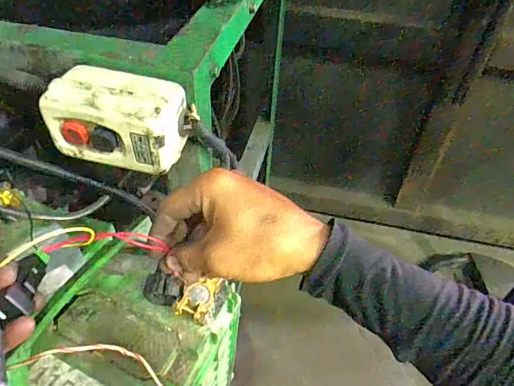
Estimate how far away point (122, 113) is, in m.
0.29
